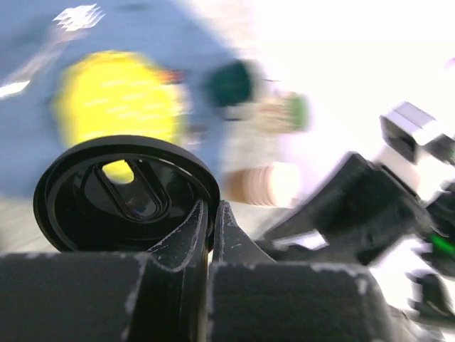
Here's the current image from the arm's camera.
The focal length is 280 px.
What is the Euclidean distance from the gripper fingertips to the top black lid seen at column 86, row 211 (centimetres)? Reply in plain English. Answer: Measured from the fingertips, the top black lid seen at column 86, row 211 is 7 cm away.
